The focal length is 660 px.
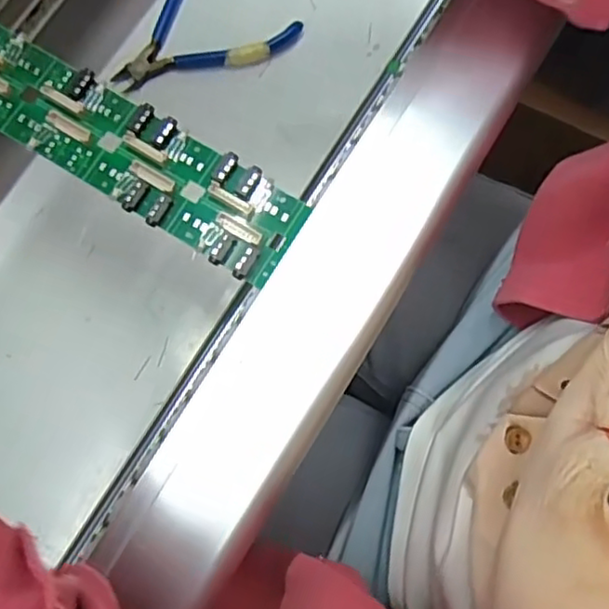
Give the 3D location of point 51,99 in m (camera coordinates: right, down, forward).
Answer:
(-0.110, -0.089, 0.283)

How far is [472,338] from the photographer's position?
0.42 metres

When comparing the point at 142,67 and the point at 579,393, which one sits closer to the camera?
the point at 579,393

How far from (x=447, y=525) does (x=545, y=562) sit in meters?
0.09

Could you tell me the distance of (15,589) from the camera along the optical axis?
151mm

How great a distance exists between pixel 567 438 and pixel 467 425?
0.308 ft

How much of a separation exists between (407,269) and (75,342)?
0.19 m

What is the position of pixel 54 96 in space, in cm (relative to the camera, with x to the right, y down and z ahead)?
(-10.9, -9.1, 28.3)

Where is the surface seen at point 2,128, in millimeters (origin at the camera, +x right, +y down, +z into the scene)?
(-132, -77, 282)

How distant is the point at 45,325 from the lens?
1.189 ft

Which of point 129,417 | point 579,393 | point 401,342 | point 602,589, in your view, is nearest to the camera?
point 602,589

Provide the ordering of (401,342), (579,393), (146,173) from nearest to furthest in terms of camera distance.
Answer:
1. (579,393)
2. (146,173)
3. (401,342)

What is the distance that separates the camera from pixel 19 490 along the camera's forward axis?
1.127 ft

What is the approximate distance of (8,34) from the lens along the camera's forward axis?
0.29m

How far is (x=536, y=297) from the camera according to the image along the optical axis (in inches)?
13.92

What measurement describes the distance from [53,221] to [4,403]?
0.339ft

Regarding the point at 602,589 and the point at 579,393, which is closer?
the point at 602,589

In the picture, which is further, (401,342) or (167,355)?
(401,342)

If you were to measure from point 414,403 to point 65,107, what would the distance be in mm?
255

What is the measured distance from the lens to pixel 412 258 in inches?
11.20

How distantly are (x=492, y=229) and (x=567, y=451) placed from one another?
26.4 cm

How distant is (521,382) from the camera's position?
1.036 ft

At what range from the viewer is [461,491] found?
0.993ft
